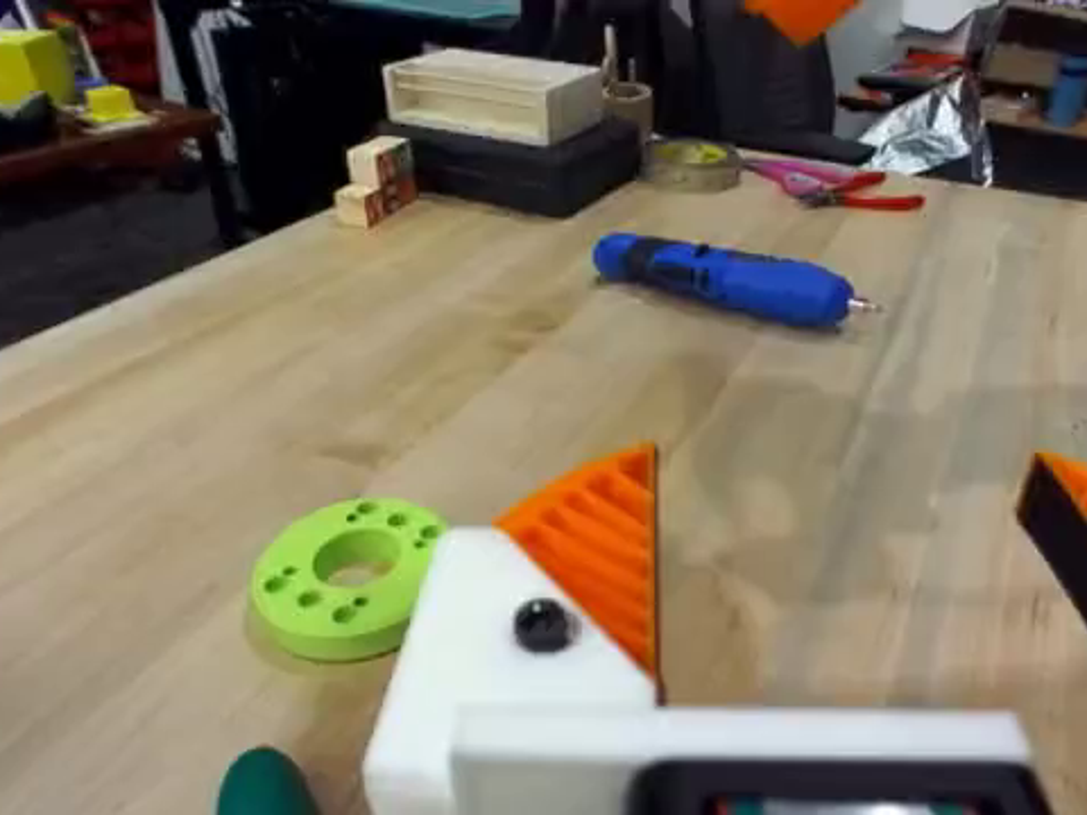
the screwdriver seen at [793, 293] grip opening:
0.04 m
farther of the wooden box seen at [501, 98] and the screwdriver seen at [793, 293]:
the wooden box
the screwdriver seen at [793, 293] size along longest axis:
0.22 m
